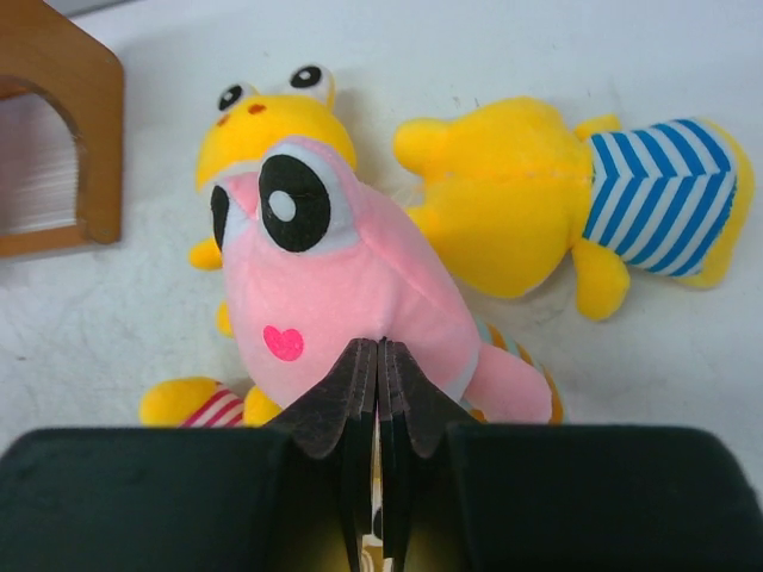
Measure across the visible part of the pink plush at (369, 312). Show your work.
Real span ≈ 7.7 cm
Edges: (270, 397), (436, 256)
Span in the image = √((436 - 270)² + (397 - 256)²) = 218 px
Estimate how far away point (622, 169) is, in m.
0.25
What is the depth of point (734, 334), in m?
0.29
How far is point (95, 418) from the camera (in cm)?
41.7
